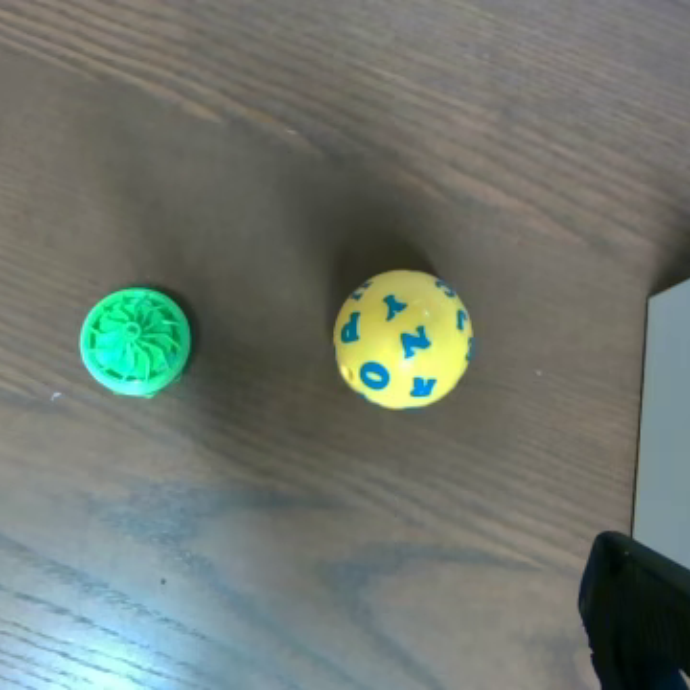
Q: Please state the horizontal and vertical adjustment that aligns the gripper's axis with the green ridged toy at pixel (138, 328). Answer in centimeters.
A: Shift 6.5 centimeters to the left and 5.0 centimeters down.
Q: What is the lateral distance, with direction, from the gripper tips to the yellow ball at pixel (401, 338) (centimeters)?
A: 5.4 centimeters to the right, approximately.
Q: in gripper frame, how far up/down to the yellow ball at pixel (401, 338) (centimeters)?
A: The up/down move of the end effector in its own frame that lines it up with the yellow ball at pixel (401, 338) is 4.3 centimeters down.
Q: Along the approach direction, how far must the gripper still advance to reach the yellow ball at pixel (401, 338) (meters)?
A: 0.171 meters along the approach axis.
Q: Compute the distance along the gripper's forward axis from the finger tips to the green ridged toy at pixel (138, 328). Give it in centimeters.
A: About 19.6 centimeters, forward only.
